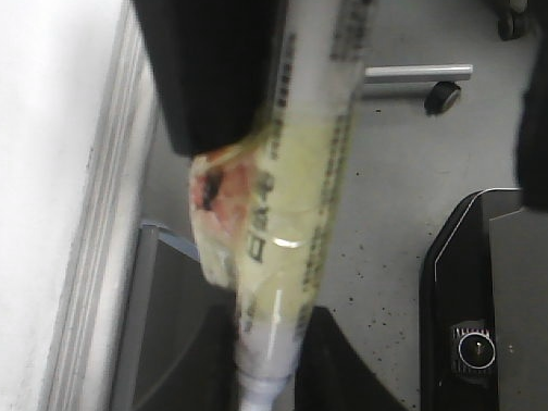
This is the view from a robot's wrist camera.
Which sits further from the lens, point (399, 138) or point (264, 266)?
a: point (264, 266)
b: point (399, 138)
b: point (399, 138)
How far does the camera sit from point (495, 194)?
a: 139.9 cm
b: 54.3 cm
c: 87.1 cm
c: 87.1 cm
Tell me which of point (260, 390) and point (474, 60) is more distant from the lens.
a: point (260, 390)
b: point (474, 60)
b: point (474, 60)
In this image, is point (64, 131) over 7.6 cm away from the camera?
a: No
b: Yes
b: Yes
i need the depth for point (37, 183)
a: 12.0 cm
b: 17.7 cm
b: 17.7 cm
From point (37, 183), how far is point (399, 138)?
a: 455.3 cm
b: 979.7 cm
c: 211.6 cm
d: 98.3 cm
d: 98.3 cm
